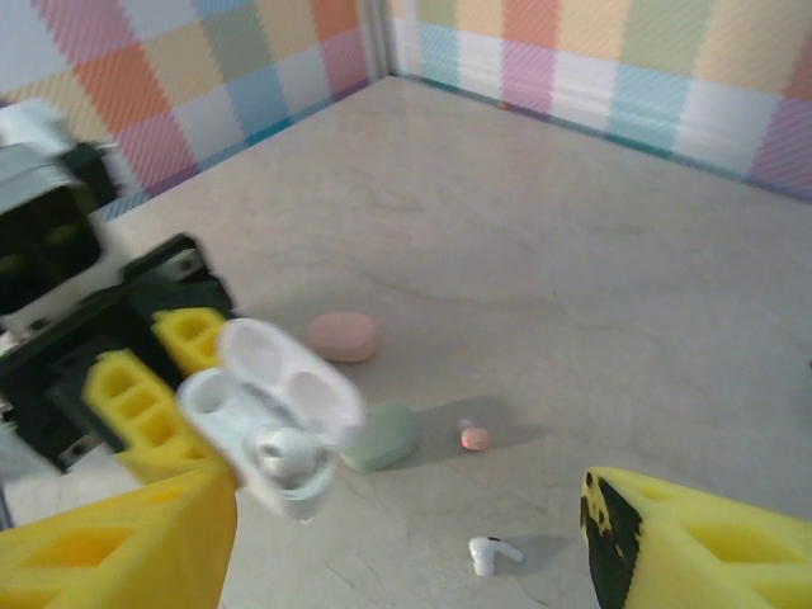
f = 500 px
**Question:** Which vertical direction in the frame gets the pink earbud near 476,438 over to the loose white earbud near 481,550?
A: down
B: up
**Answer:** A: down

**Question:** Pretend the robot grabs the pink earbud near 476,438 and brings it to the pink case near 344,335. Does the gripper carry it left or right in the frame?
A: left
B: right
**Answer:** A: left

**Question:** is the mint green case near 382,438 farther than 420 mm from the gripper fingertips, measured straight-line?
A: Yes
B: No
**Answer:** B: No

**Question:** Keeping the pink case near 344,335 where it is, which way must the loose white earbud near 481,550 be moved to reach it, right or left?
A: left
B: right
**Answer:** A: left

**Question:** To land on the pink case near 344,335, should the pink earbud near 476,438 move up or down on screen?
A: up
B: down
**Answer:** A: up

